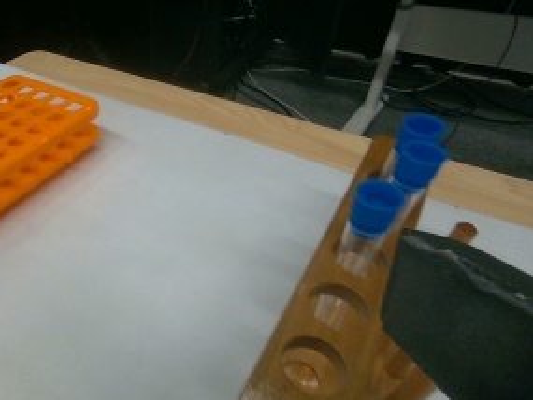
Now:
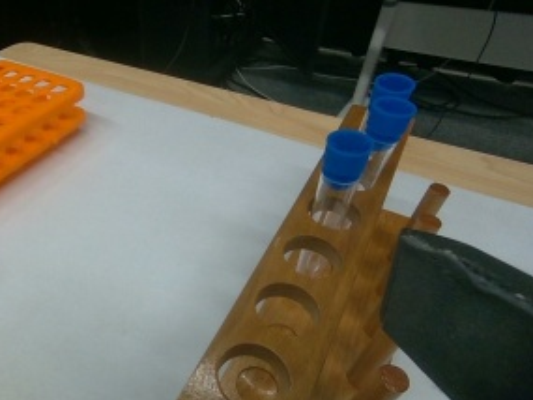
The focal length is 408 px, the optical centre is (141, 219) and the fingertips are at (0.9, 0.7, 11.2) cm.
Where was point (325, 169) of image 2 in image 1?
[353, 218]
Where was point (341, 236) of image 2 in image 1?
[367, 284]
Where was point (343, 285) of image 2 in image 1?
[369, 337]
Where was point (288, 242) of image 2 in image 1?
[313, 288]
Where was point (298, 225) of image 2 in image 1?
[322, 270]
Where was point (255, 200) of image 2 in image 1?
[274, 226]
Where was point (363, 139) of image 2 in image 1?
[393, 191]
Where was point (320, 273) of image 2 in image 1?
[346, 328]
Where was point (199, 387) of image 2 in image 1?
out of view
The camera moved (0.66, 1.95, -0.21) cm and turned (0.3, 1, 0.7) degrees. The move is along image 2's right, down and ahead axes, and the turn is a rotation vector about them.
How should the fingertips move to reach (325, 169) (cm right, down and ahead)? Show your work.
Same point in image 1: (353, 218)
Lens distortion: small
Corrected for the turn = (353, 218) rotated by (-0.3, -1, -0.7) degrees = (344, 218)
Shift in y = 218 − 169 = 49 px
Pixels from centre = 218 − 219 = -1 px
Depth = (focal length × move down − pixels from centre × move ahead) / shift = (408 × 1.95 − (-1) × (-0.21)) / 49 = (795.6 − 0.21) / 49 = 795.39 / 49 = 16.2 cm
Right of the camera = (x − centre x) × depth / focal length = (325 − 141) × 16.2 / 408 = 7.3 cm
Down from the camera = (y − centre y) × depth / focal length = (169 − 219) × 16.2 / 408 = -2.0 cm
Offset = (right, down, depth) − fingertips = (7.3, -2.0, 16.2) − (0.9, 0.7, 11.2) = (6.4, -2.7, 5.0) cm
Is that point where the fingertips would close? no
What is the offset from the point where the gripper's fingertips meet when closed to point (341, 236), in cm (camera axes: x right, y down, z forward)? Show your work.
Same point in image 1: (367, 284)
Lens distortion: small
Corrected for the turn = (367, 284) rotated by (-0.3, -1, -0.7) degrees = (359, 283)
Shift in y = 283 − 236 = 47 px
Pixels from centre = 283 − 219 = 64 px
Depth = (focal length × move down − pixels from centre × move ahead) / shift = (408 × 1.95 − 64 × (-0.21)) / 47 = (795.6 − (-13.44)) / 47 = 809.04 / 47 = 17.2 cm
Right of the camera = (x − centre x) × depth / focal length = (341 − 141) × 17.2 / 408 = 8.4 cm
Down from the camera = (y − centre y) × depth / focal length = (236 − 219) × 17.2 / 408 = 0.7 cm
Offset = (right, down, depth) − fingertips = (8.4, 0.7, 17.2) − (0.9, 0.7, 11.2) = (7.5, 0.0, 6.0) cm
Is that point where the fingertips would close? no
